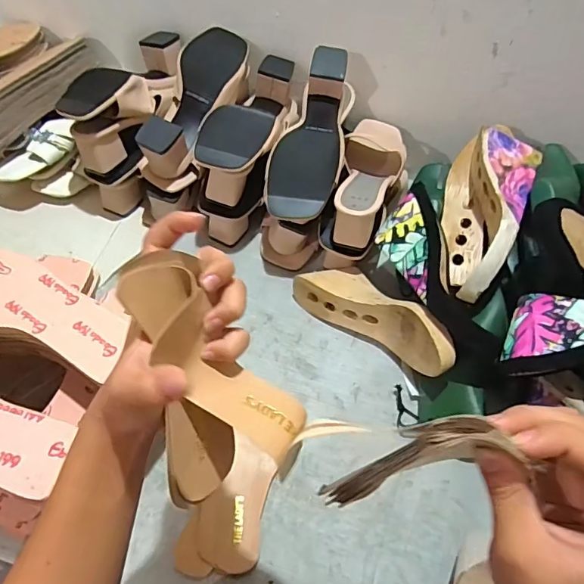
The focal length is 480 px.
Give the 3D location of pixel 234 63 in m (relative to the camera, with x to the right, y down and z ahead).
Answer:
(-0.081, -0.324, 0.678)

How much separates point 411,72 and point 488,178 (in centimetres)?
20.0

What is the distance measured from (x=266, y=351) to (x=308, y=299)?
9.1 centimetres

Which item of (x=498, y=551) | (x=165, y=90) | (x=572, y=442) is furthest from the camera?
(x=165, y=90)

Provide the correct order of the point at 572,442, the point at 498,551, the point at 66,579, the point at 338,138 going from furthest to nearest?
the point at 338,138 → the point at 66,579 → the point at 498,551 → the point at 572,442

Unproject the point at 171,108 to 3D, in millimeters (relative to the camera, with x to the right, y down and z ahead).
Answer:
(-175, -267, 698)

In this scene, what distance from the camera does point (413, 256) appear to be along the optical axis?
1.939ft

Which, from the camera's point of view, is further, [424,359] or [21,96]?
[21,96]

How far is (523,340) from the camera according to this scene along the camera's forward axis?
46.4 cm

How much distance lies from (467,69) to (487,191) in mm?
176

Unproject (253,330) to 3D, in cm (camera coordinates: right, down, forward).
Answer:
(-5.2, 5.2, 65.0)

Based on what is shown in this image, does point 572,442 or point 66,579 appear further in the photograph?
point 66,579

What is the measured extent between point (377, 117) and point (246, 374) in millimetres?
567

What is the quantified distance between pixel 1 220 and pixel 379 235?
57.6 centimetres

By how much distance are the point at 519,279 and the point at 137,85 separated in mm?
564

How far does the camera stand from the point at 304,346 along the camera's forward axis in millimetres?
642

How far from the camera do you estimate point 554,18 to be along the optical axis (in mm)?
583

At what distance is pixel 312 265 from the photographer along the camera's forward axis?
71.0 cm

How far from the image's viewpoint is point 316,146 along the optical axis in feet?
2.047

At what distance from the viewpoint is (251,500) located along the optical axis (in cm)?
52.0

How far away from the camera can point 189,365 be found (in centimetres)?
29.2

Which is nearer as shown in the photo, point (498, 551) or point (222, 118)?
point (498, 551)

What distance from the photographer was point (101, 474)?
28.1cm
